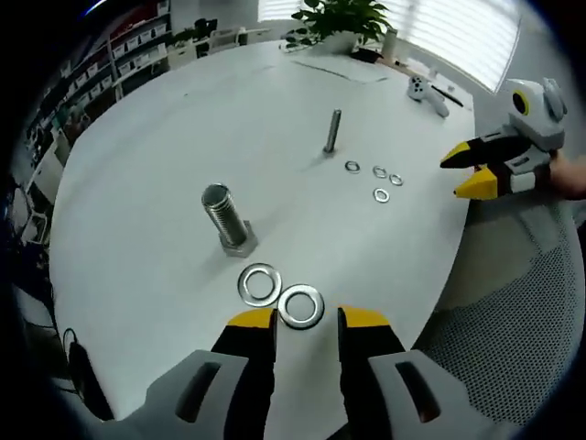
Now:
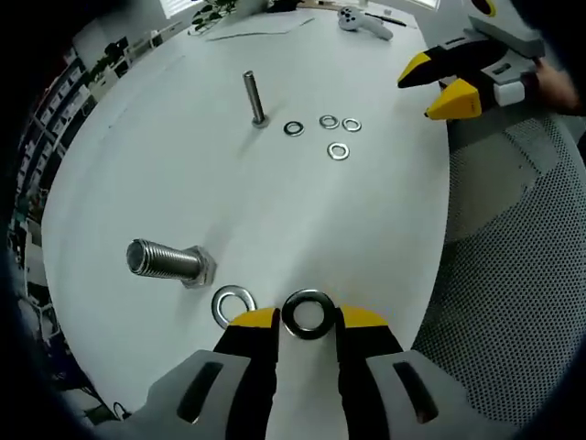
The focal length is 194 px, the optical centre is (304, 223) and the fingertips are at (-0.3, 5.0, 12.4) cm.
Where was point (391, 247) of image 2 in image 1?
[401, 281]
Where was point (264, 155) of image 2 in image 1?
[324, 178]
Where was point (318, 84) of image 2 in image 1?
[379, 139]
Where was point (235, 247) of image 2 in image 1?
[277, 237]
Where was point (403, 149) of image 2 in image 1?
[429, 210]
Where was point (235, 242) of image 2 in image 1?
[278, 234]
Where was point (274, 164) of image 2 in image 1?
[330, 188]
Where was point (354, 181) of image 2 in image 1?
[387, 221]
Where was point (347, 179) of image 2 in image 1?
[383, 219]
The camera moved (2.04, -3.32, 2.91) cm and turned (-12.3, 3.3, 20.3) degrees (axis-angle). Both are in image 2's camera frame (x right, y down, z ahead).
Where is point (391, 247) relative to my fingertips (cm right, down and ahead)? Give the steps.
In image 1: (401, 281)
Lens distortion: large, but it mostly cancels out here
Corrected for the turn = (401, 281) rotated by (12.3, -3.3, -20.3) degrees = (392, 205)
Disparity in y = 205 - 247 = -42 px
Pixels from centre = 205 - 223 = -18 px
Depth = (focal length · move down - pixels from centre · move ahead) / disparity = (194 · (-3.32) - (-18) · 2.91) / (-42) = (-644.08 - (-52.38)) / (-42) = -591.7 / (-42) = 14.1 cm
Right of the camera ≈ 6.8 cm
Down from the camera ≈ 1.9 cm
Offset = (right, down, depth) - fingertips = (6.8, 1.9, 14.1) - (-0.3, 5.0, 12.4) = (7.1, -3.1, 1.7) cm
Between the fingers? no
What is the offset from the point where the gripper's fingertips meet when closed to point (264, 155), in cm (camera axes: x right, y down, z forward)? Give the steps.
In image 1: (324, 178)
Lens distortion: too large to triangulate
Depth ≈ 16.0 cm
Right of the camera ≈ -3.5 cm
Down from the camera ≈ -5.9 cm
Offset = (right, down, depth) - fingertips = (-3.5, -5.9, 16.0) - (-0.3, 5.0, 12.4) = (-3.2, -10.9, 3.6) cm
Between the fingers? no
